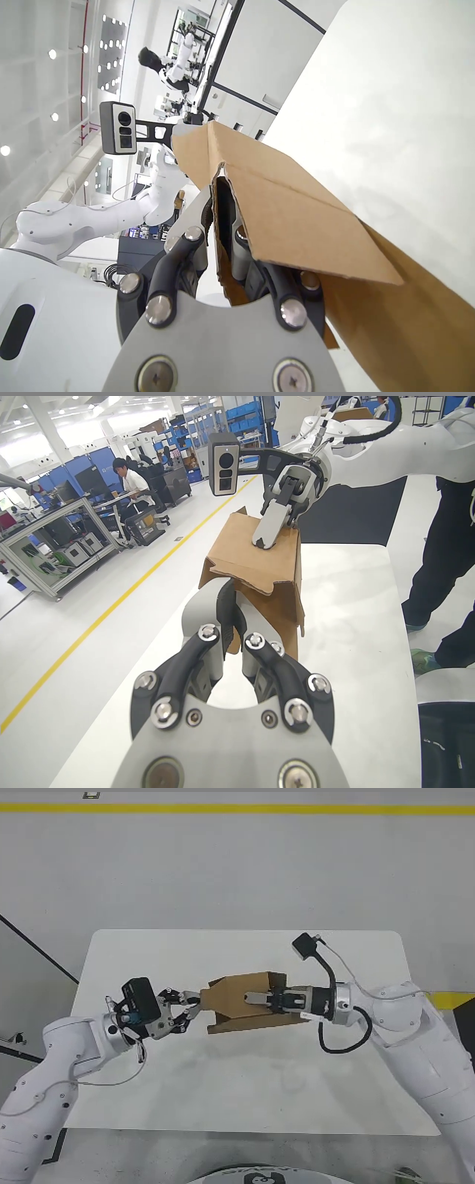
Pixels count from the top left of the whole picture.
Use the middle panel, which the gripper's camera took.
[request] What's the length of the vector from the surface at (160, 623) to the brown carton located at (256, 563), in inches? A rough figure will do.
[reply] 60 inches
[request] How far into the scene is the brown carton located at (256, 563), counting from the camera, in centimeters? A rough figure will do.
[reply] 16 centimeters
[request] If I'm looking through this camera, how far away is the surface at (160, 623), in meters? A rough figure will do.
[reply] 1.52 meters
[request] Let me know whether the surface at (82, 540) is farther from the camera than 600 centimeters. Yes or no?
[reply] No
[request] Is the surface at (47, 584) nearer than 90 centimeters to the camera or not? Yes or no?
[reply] No
